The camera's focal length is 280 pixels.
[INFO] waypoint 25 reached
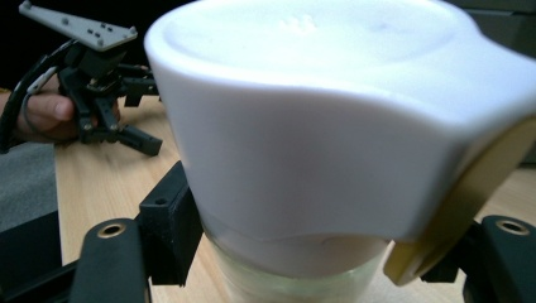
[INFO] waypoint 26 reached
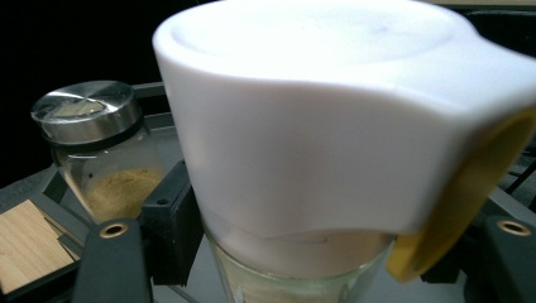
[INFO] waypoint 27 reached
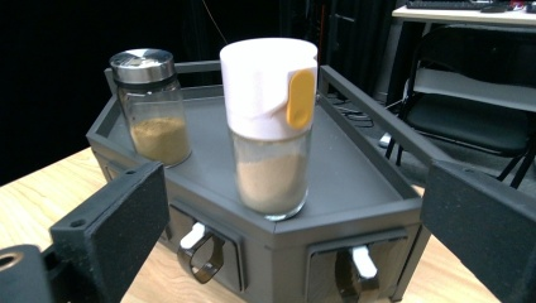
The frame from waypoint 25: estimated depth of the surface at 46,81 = 10.6 inches
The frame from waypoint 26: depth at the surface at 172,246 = 2.8 inches
